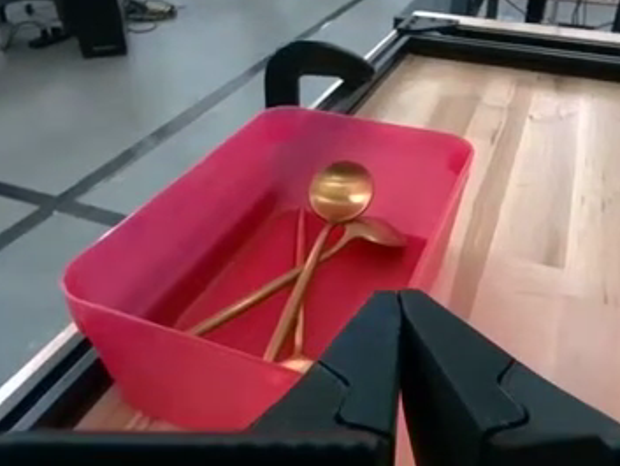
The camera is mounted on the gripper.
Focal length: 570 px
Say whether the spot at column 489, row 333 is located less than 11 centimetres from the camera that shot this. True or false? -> false
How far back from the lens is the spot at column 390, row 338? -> 8.2 centimetres
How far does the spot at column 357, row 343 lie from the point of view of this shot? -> 7.9 centimetres
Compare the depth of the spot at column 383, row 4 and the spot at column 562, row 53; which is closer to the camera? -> the spot at column 562, row 53
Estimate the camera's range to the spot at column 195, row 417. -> 22.4 centimetres
